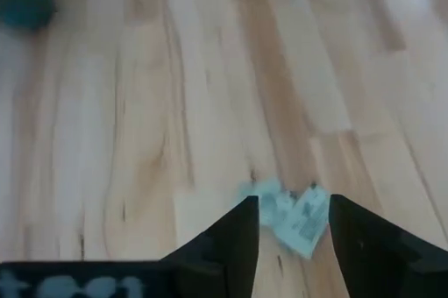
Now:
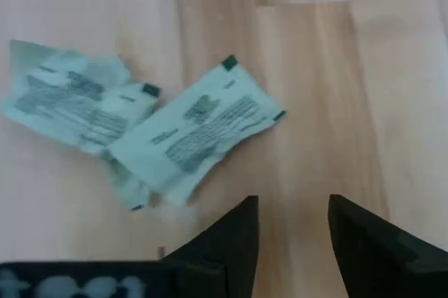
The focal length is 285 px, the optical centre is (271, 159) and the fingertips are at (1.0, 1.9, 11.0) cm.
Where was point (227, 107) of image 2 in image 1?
[318, 208]
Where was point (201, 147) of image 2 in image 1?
[312, 229]
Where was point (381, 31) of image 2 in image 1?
[371, 140]
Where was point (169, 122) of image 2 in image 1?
[296, 217]
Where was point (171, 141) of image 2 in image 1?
[299, 227]
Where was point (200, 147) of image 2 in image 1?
[312, 229]
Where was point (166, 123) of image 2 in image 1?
[295, 218]
